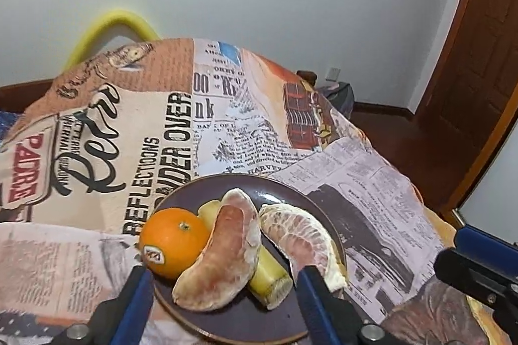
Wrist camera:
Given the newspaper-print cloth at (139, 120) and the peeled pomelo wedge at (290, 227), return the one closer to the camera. The peeled pomelo wedge is closer to the camera.
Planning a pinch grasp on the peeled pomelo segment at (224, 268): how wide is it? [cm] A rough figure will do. Looks like 4 cm.
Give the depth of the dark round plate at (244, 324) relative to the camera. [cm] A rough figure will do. Approximately 24 cm.
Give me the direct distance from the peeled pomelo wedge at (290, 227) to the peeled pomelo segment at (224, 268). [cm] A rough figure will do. ~10 cm
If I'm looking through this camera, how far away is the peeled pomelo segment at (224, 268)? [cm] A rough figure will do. I'd estimate 23 cm.
